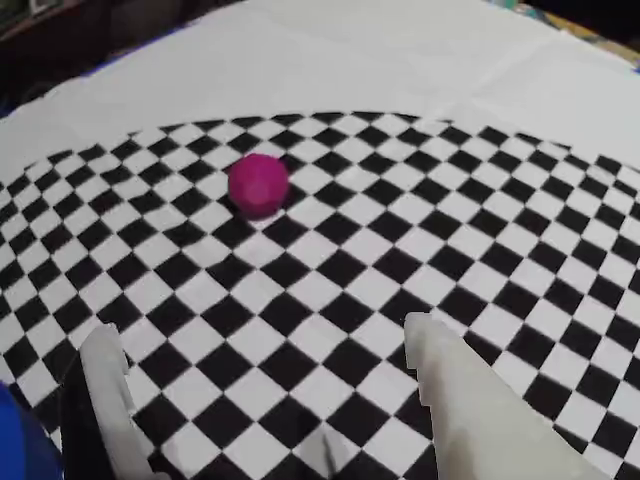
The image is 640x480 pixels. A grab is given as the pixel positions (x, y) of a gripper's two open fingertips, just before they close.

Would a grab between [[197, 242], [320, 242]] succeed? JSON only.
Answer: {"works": false, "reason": "misses"}

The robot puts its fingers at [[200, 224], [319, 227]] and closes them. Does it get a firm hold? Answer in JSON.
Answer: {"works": false, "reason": "slips"}

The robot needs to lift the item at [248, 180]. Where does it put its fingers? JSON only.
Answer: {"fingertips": [[204, 205], [318, 201]]}

